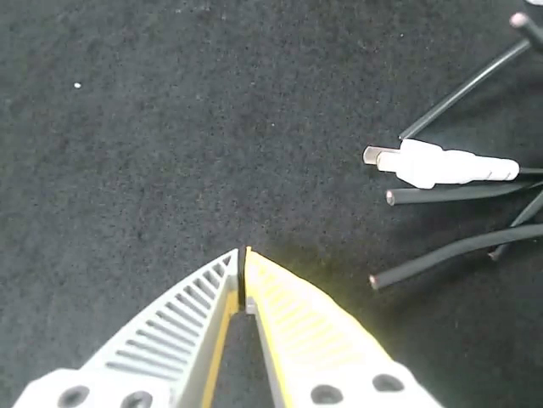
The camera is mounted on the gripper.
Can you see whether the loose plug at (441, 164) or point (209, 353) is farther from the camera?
the loose plug at (441, 164)
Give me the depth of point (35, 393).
approx. 68 millimeters
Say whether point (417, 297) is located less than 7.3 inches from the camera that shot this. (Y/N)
Y
